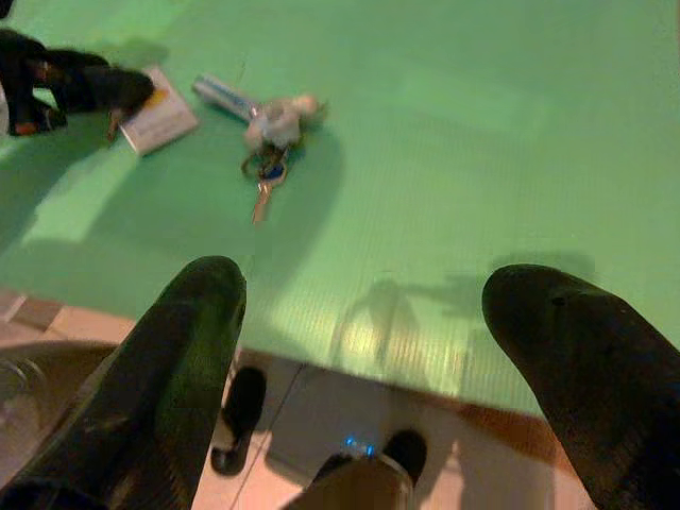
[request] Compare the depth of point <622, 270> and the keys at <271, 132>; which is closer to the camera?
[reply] point <622, 270>
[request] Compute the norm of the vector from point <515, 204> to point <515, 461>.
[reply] 57.3 cm
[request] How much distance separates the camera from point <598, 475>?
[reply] 6.9 cm
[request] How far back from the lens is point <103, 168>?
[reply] 30.2 cm
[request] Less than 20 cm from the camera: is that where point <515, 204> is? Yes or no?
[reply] no
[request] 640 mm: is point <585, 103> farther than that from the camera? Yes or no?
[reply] no
